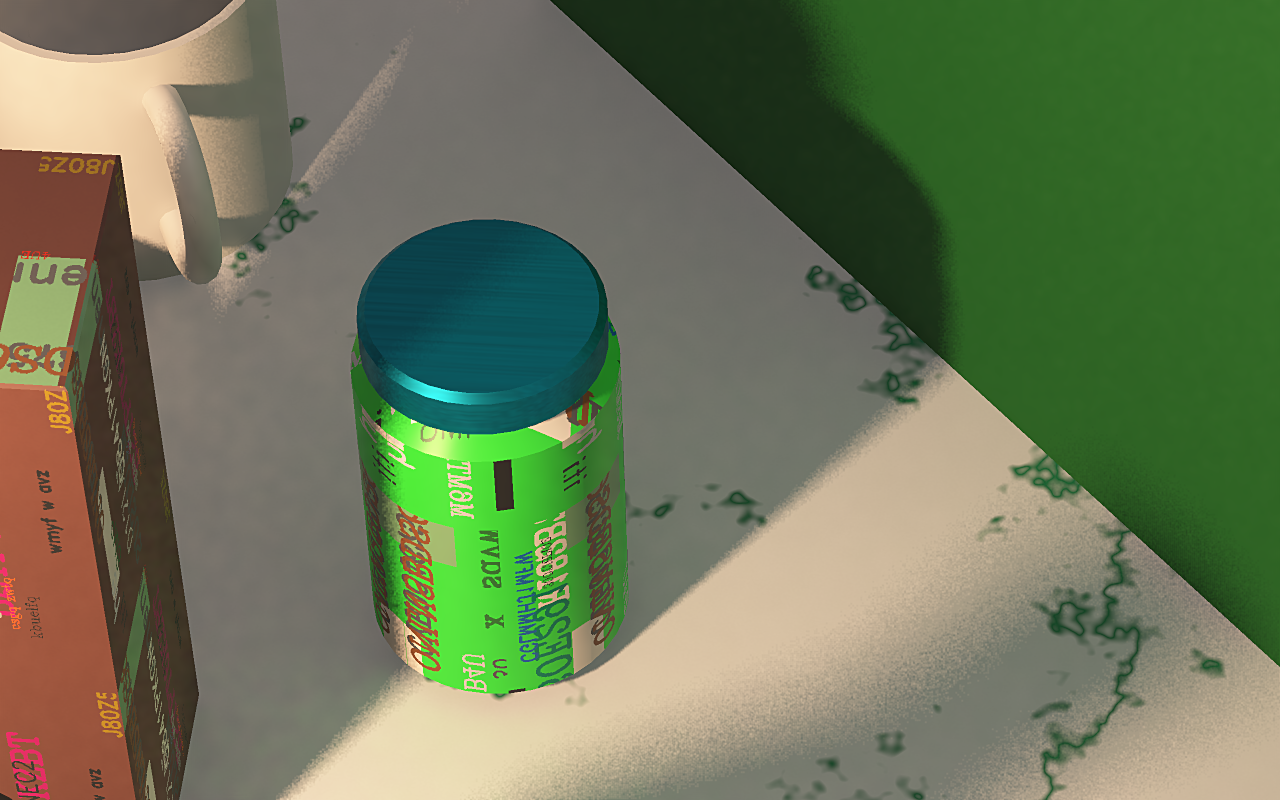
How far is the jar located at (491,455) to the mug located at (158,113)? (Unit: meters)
about 0.17 metres
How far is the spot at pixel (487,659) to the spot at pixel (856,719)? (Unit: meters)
about 0.10 metres
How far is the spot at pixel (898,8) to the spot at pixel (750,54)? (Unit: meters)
about 0.09 metres
